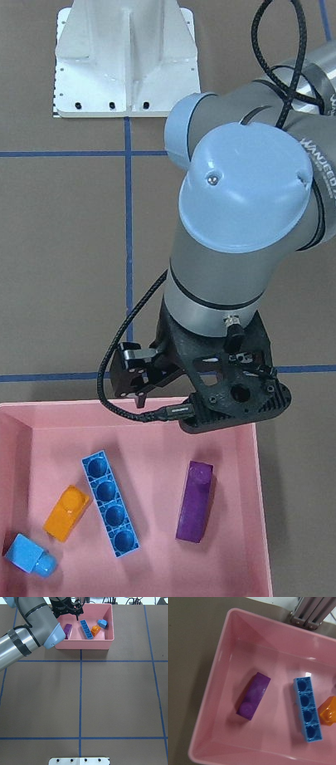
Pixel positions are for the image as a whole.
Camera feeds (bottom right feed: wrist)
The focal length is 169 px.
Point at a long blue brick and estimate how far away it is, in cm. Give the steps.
Position in the image: (307, 709)
Endpoints: (301, 677), (313, 741)
Apparent size = sqrt((313 - 301)^2 + (741 - 677)^2) = 65 px
Real size: about 12.9 cm
Depth = focal length * real size / apparent size = 169 * 12.9 / 65 = 33.5 cm
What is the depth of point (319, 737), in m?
0.334
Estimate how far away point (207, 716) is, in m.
0.274
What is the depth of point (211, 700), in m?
0.278
